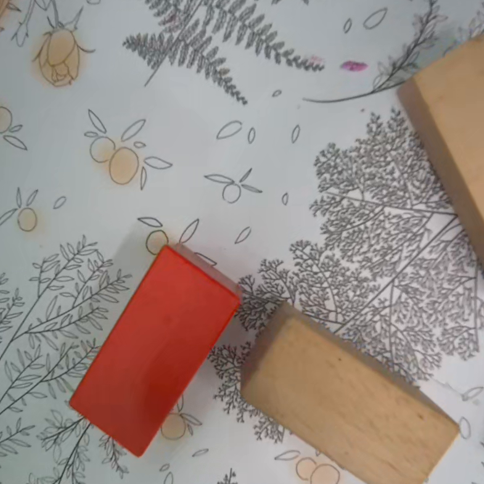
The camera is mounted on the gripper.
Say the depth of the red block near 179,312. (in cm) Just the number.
13

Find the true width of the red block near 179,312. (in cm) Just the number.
3

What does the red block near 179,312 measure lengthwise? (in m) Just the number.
0.06

